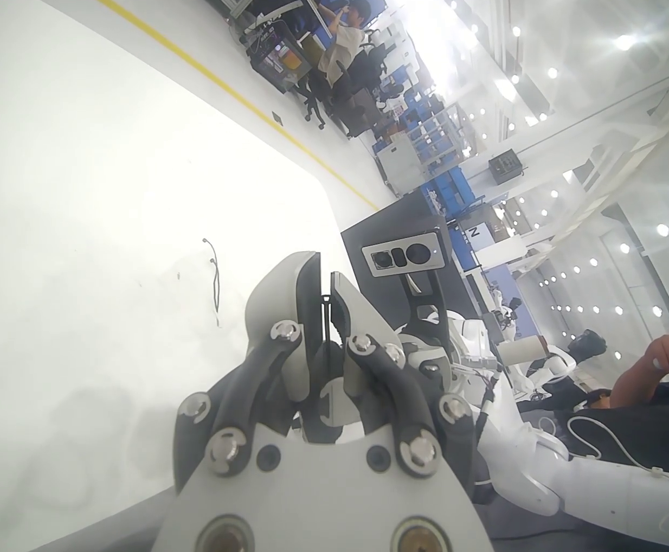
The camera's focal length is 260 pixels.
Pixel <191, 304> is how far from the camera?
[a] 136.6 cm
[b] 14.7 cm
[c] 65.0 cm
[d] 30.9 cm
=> d
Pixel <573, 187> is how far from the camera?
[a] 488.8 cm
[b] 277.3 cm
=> a
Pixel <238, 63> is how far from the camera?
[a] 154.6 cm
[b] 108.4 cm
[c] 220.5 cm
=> c
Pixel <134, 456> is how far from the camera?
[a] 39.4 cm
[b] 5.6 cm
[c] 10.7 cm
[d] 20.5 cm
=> d
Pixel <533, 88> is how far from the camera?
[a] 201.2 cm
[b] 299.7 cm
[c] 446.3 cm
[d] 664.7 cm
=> c
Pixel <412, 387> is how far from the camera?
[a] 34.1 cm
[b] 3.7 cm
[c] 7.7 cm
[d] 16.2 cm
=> c
